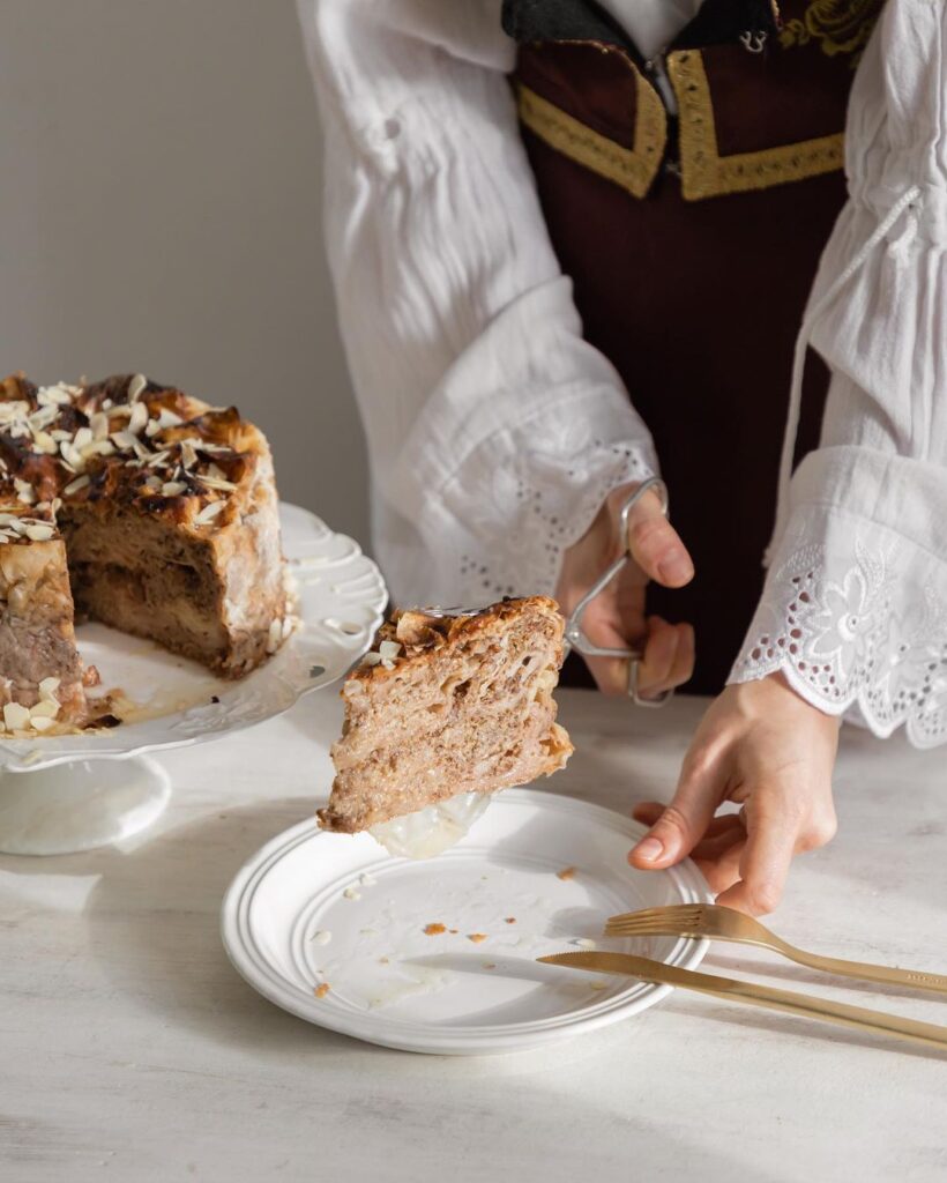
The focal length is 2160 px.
Would you mind estimating how wide the slice of cake at (x=449, y=712) is? Give it in cm. Round it. Just the number.
9

Report the longest visible dimension of the white dinner plate. Give it in cm. Round it. Just the number.
21

From the image, estimate how long the slice of cake at (x=449, y=712) really is. Give it in cm. Round it. Just the number.
13

What's the z-distance of the slice of cake at (x=449, y=712) from the camera? Give it in cm. Round it. Just the number.
94

